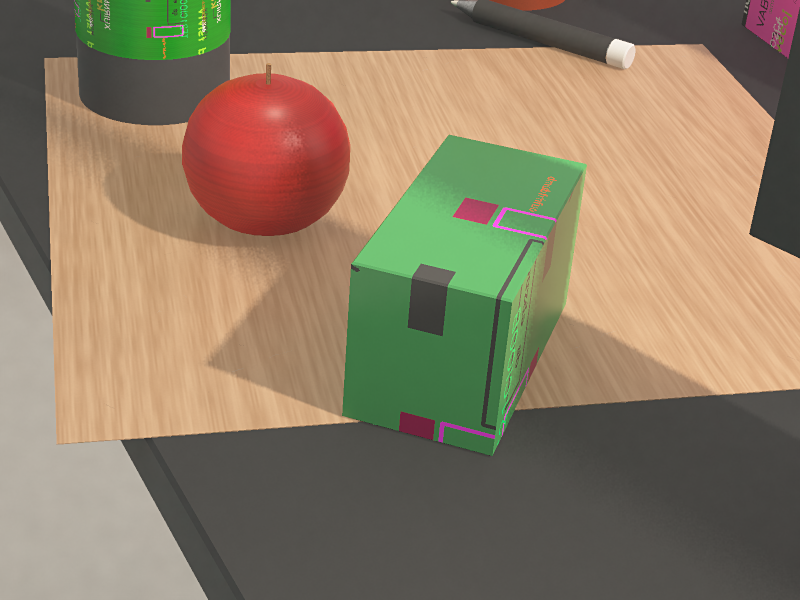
A string stretched from the point at (211,113) to the marker @ (549,32) would measure 33.2 centimeters.
The depth gap between the point at (469,341) and the farther point at (207,59) is 25.5 centimeters.
In terms of distance to the camera, between the box @ (461,293) and the marker @ (549,32) the larger belongs to the marker.
The point at (555,529) and the box @ (461,293) are 9.8 centimeters apart.
